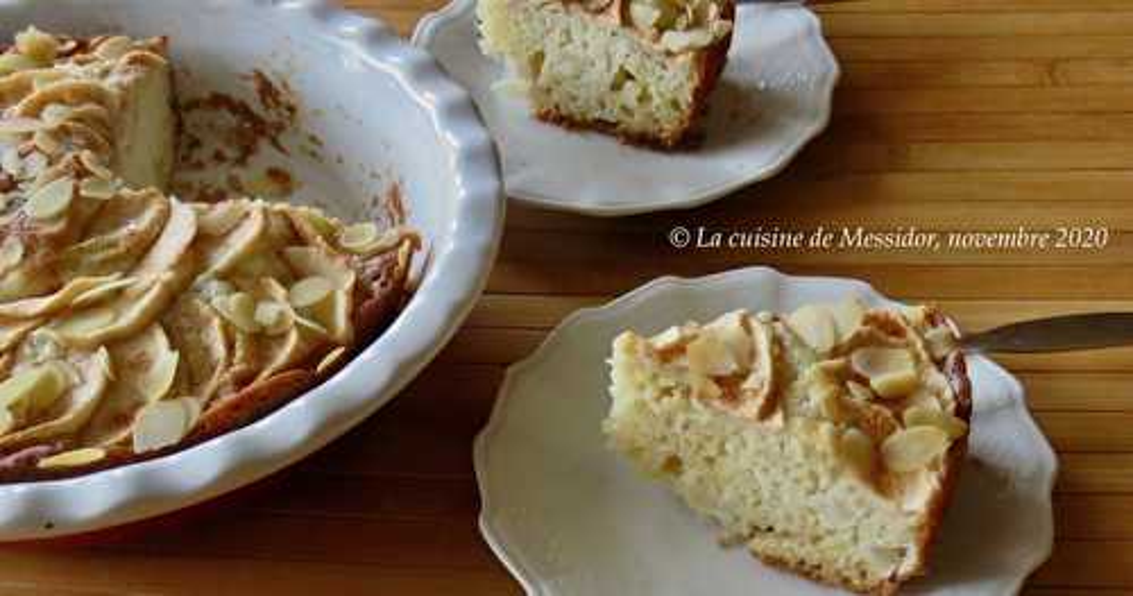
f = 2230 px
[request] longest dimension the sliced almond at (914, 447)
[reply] About 1.7 centimetres.
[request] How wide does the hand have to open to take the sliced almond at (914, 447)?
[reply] About 1.0 centimetres.
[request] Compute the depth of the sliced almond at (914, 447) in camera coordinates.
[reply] About 55.5 centimetres.
